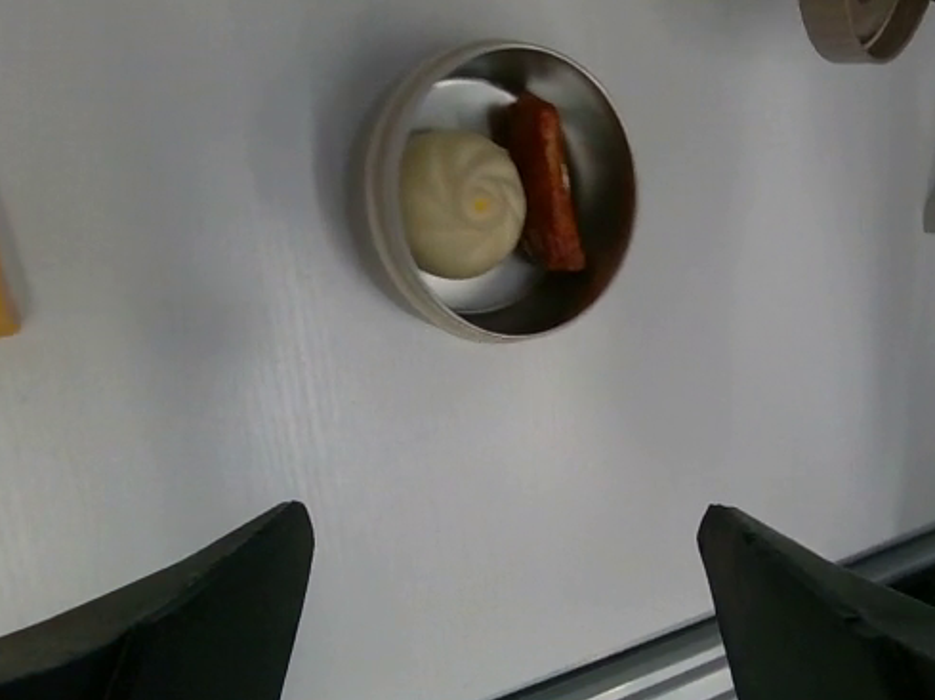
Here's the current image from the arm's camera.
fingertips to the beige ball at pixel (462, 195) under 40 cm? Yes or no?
yes

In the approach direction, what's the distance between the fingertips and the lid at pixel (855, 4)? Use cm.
24.1 cm along the approach axis.

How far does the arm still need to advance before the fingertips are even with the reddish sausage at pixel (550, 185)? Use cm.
19.0 cm along the approach axis.

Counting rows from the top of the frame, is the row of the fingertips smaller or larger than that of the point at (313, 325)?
The row number is larger for the fingertips.

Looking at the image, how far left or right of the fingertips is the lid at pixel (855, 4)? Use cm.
That's 13.6 cm to the right.

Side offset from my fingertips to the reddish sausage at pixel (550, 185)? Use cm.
Approximately 1.3 cm to the right.

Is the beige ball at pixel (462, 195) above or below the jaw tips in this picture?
In the picture, the beige ball at pixel (462, 195) is above the jaw tips.

